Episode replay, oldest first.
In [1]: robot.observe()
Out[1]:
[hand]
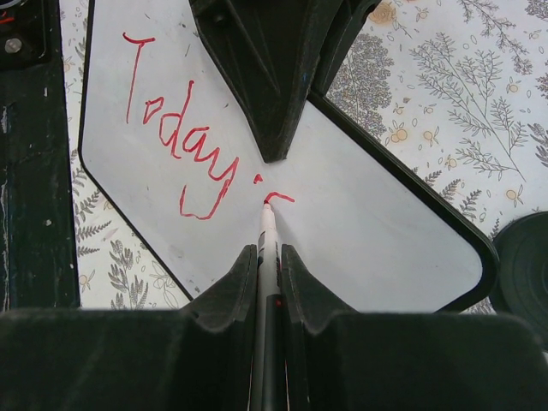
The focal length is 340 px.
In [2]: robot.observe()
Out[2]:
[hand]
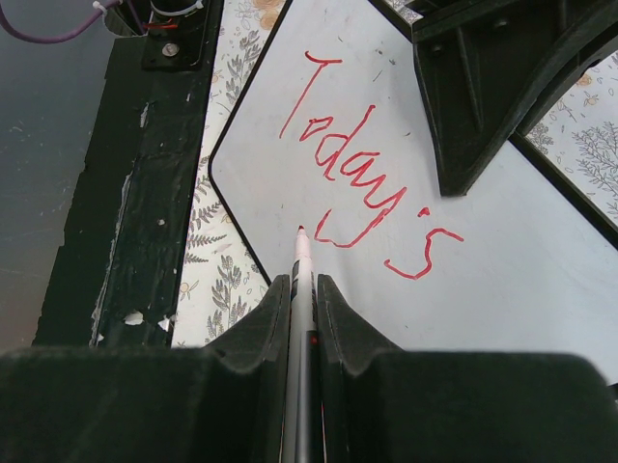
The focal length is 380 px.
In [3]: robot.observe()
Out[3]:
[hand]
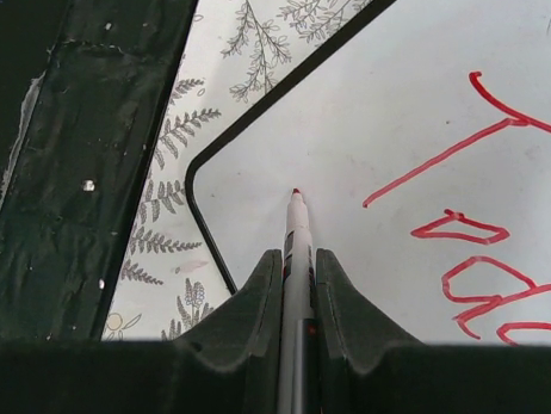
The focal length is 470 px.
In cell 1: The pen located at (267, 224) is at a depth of 16.9 cm.
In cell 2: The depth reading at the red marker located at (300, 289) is 14.1 cm.
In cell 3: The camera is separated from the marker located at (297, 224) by 16.9 cm.
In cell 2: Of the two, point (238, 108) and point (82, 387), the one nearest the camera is point (82, 387).
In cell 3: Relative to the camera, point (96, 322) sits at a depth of 24.8 cm.
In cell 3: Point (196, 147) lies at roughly 25.5 cm from the camera.
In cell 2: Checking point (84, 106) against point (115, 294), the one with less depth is point (115, 294).
